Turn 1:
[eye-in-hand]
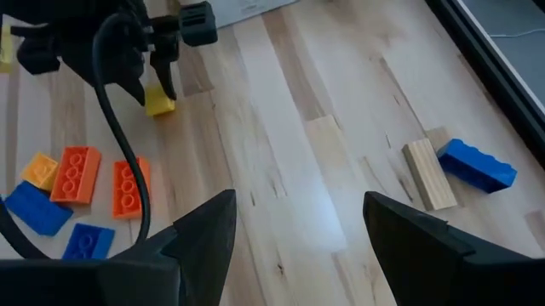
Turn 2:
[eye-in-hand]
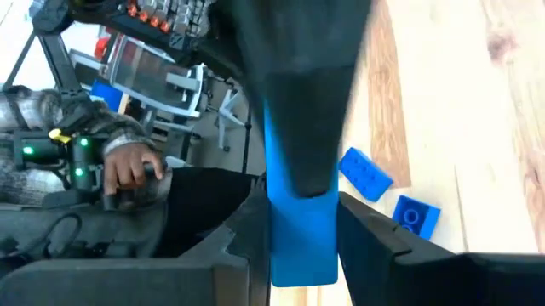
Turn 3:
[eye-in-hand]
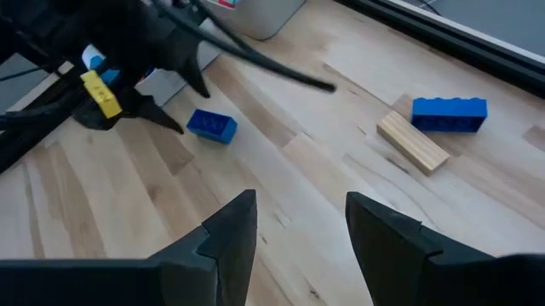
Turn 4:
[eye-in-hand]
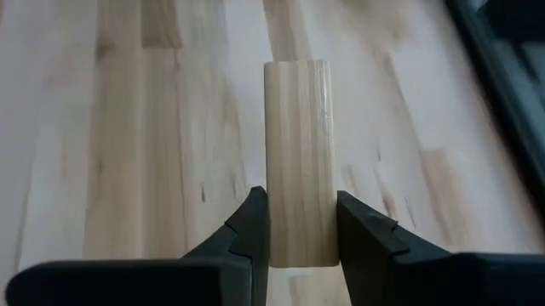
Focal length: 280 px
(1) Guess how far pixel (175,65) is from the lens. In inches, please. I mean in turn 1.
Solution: The scene depth at pixel (175,65) is 14.8 inches.
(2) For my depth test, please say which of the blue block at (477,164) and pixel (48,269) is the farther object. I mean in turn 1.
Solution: Seen from the camera, of the blue block at (477,164) and pixel (48,269) the further one is the blue block at (477,164).
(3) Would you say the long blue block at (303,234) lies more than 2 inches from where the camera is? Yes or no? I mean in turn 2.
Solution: yes
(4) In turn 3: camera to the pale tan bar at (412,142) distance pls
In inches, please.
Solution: By my estimate, the pale tan bar at (412,142) is 11.2 inches from the camera.
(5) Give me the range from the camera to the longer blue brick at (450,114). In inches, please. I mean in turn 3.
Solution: The longer blue brick at (450,114) sits 10.5 inches from the camera.
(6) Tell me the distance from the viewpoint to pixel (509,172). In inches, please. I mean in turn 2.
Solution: The scene depth at pixel (509,172) is 8.8 inches.
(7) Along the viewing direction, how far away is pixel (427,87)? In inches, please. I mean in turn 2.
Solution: The estimated depth of pixel (427,87) from the camera is 11.9 inches.
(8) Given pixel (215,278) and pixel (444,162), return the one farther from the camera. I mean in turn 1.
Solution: Comparing pixel (444,162) and pixel (215,278), the more distant object is pixel (444,162).
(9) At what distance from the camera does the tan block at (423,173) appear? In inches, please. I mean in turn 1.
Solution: Along the camera's viewing axis, the tan block at (423,173) is 11.3 inches out.
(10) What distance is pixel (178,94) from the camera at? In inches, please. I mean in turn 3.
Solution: Relative to the camera, pixel (178,94) sits at a depth of 17.9 inches.
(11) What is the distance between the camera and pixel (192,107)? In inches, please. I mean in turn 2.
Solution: Measured from the camera, pixel (192,107) is 82.3 inches away.
